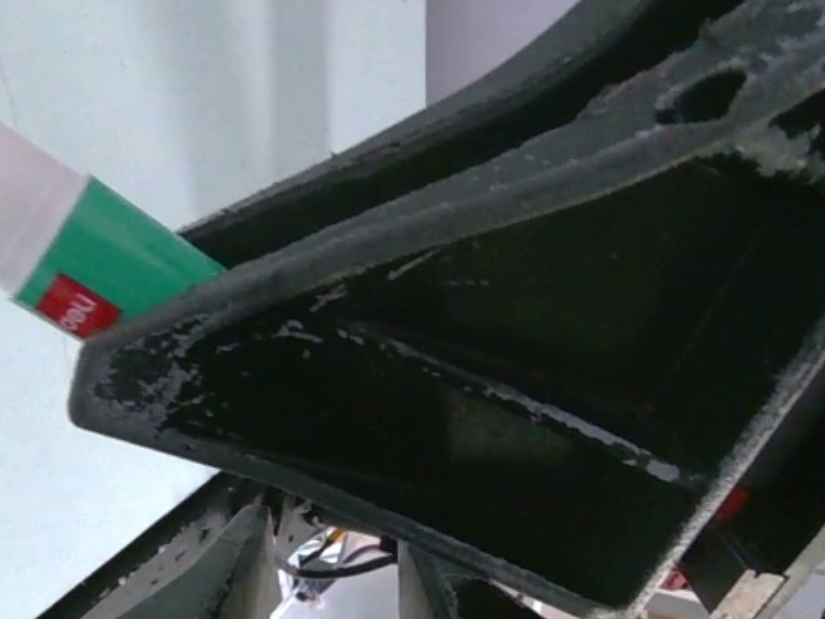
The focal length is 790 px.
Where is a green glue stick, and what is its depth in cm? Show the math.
Pixel: (17, 214)
Edges: (9, 293), (87, 176)
Size in the image = √((87 - 9)² + (293 - 176)²) = 141 px
True size ≈ 1.8 cm
Depth = focal length × true size / size in the image = 790 × 1.8 / 141 = 10.1 cm
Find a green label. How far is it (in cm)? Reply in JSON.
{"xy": [125, 258], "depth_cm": 9.9}
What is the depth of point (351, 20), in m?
0.531
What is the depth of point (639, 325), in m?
0.099
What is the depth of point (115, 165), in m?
0.363
